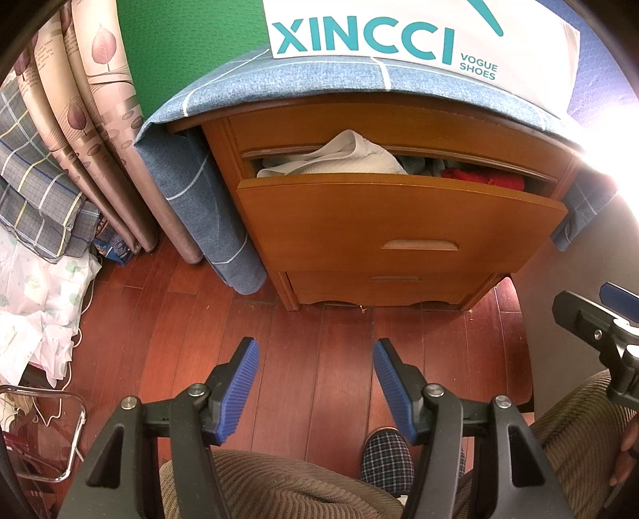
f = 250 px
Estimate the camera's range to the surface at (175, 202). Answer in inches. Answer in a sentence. The surface at (175, 202) sits about 9.4 inches away.
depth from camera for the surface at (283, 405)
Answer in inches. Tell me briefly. Somewhere near 18.8 inches.
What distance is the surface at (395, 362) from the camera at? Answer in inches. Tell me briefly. 3.2 inches from the camera.
